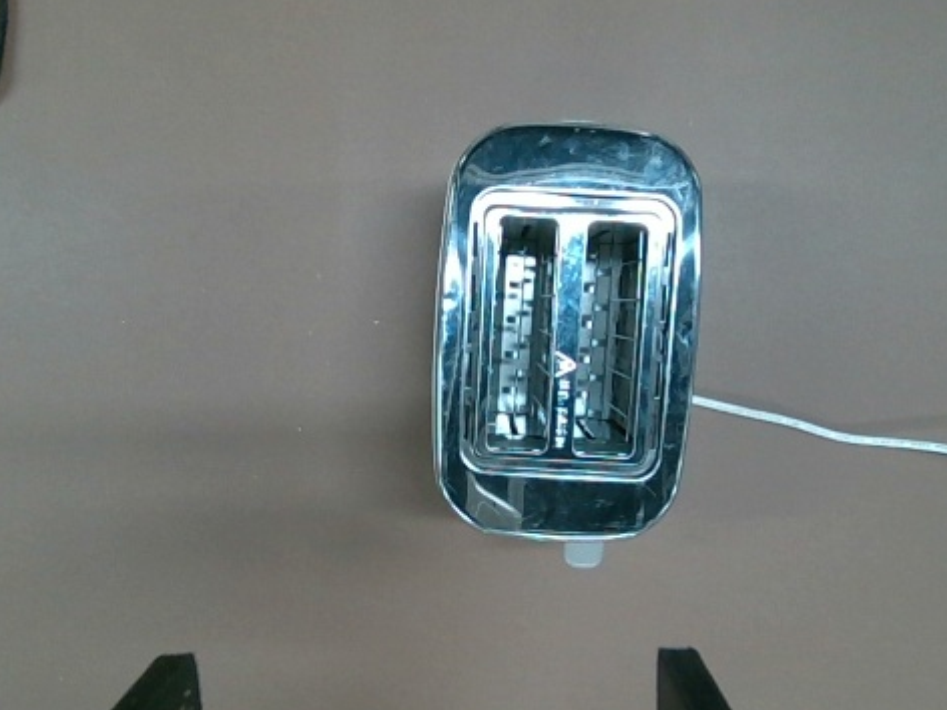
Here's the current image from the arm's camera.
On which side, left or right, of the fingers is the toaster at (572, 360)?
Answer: For the toaster at (572, 360), it's right.
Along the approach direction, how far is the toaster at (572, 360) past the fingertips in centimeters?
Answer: Roughly 31 cm.
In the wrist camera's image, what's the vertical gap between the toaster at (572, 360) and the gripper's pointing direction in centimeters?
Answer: Moving 4 cm up aligns it.
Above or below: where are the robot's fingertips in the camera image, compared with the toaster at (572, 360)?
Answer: The robot's fingertips appear below the toaster at (572, 360) in the camera image.
